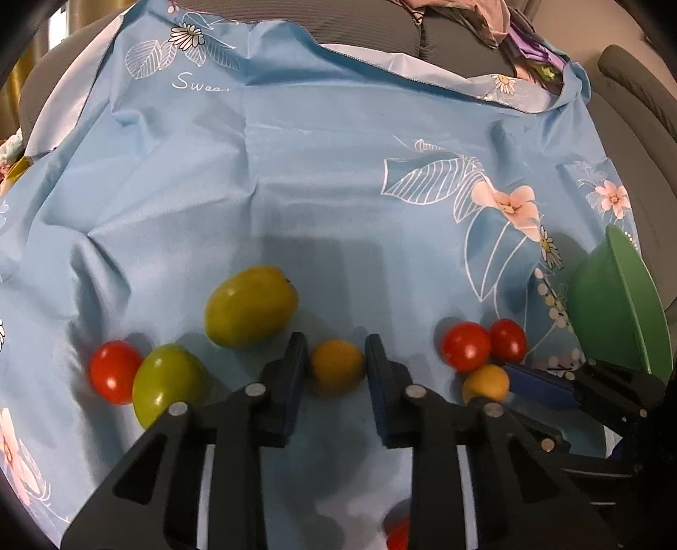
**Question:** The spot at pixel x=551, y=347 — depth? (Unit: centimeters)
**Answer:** 12.3

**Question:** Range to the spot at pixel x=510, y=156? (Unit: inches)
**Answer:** 9.9

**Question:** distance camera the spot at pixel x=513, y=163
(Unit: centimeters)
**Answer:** 24.6

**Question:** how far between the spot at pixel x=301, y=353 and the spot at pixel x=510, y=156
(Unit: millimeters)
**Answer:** 335

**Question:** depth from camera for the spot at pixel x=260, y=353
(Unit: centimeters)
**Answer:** 12.0

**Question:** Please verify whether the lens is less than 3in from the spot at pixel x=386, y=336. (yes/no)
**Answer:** no

